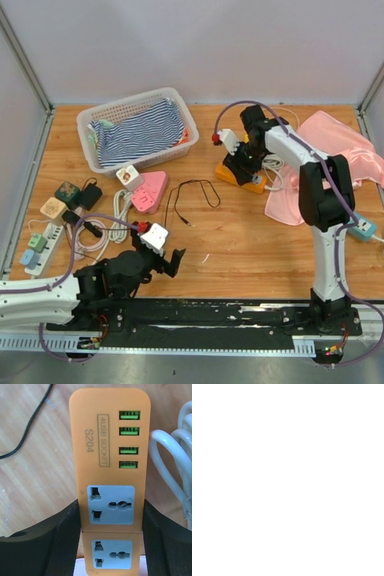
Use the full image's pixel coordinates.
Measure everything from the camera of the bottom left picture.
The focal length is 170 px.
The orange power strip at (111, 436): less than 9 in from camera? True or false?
true
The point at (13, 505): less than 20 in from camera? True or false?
true
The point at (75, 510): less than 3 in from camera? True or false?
false
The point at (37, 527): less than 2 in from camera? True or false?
false
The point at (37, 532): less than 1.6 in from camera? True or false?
false
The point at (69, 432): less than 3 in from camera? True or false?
false
